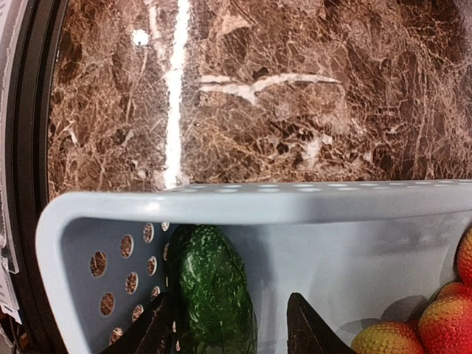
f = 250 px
**Question:** State the distance between the gripper fingertips and the green cucumber. Report lengths in cm. Tell me briefly.
**Answer:** The fingertips are 1.0 cm from the green cucumber.

